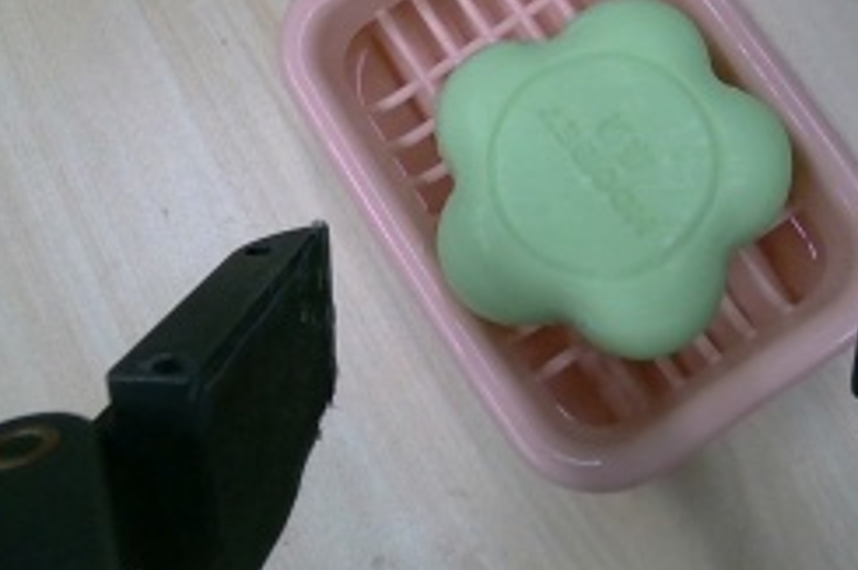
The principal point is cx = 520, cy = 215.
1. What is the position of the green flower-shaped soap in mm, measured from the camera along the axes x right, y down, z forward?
[16, -10, 128]
